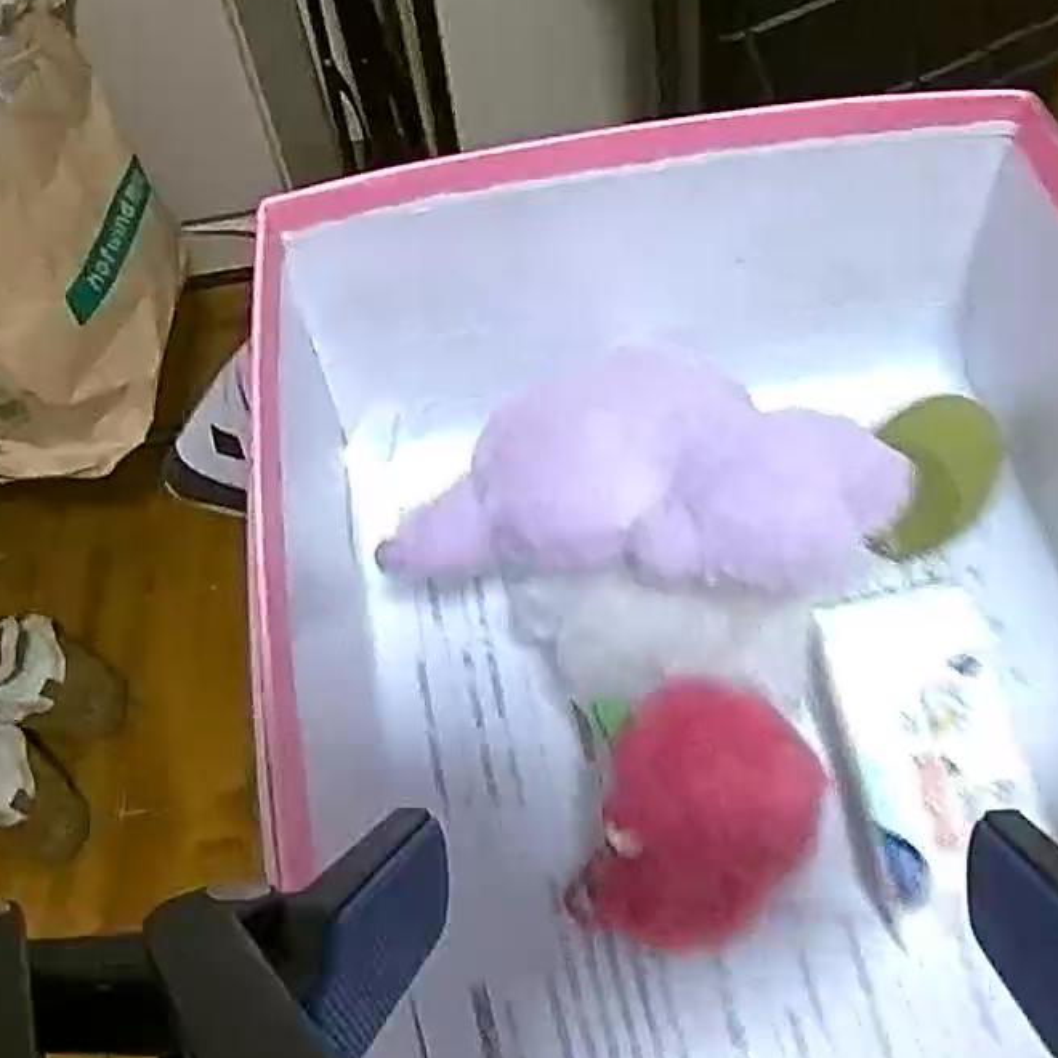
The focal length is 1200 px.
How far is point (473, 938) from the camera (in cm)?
27.5
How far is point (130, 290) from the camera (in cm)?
92.2
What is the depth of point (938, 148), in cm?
29.7
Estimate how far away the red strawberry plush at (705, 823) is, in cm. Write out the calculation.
Physical span ≈ 6.3 cm
Edges: (666, 951), (748, 687)
Apparent span = √((748 - 666)² + (951 - 687)²) = 276 px
Distance from the camera = focal length · physical span / apparent span = 1200 · 6.3 / 276 = 27.4 cm
